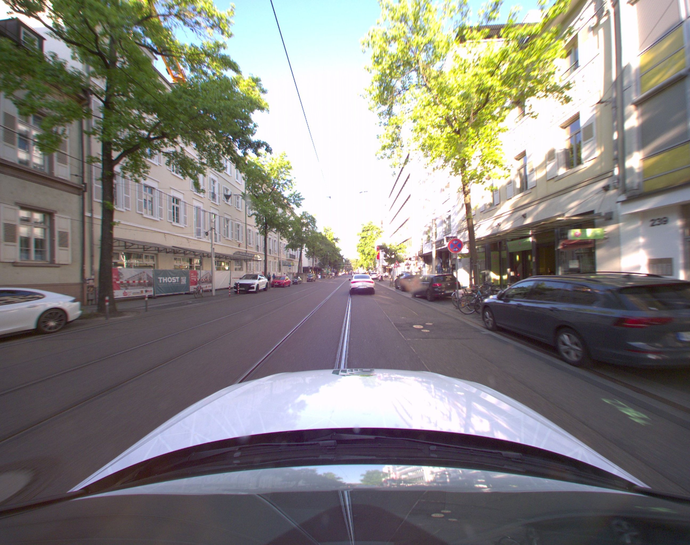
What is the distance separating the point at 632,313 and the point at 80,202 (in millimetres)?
20962

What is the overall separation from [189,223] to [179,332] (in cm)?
1906

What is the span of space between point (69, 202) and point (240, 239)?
19.7 m

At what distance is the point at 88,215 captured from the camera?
545 inches

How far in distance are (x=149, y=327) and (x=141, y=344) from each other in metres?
2.44

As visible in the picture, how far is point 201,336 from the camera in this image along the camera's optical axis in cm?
644

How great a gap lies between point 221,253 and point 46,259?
15.8 meters

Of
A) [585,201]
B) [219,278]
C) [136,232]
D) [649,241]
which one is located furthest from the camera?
[219,278]

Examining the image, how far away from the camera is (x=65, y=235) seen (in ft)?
41.8

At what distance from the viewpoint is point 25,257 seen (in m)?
11.8

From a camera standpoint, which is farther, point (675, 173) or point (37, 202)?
point (37, 202)

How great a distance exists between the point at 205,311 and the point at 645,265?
51.6 ft

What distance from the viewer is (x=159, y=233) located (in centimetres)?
1899

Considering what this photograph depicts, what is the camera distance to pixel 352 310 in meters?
10.2

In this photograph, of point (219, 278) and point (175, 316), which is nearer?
point (175, 316)

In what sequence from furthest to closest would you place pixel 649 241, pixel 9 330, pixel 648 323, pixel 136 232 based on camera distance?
pixel 136 232 → pixel 649 241 → pixel 9 330 → pixel 648 323

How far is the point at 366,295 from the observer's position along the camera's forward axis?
17.6 m

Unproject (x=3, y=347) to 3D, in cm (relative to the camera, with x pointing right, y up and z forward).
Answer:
(-831, -181, 619)

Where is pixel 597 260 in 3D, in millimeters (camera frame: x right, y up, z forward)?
(8845, 380, 9230)

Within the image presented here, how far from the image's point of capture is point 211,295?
1998 cm

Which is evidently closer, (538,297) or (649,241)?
(538,297)

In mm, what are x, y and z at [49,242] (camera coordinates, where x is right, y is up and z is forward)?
(-14279, 1353, 12284)

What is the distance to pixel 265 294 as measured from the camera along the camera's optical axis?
20.4 meters
